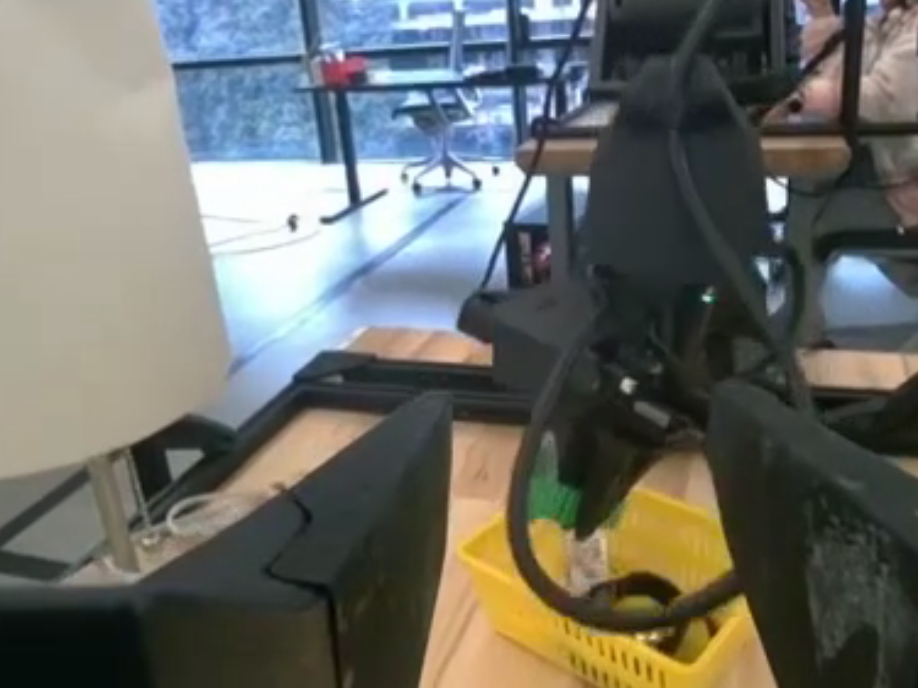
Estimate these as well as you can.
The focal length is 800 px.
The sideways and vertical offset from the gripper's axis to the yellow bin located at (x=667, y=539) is 3.2 inches to the right and 10.3 inches down.
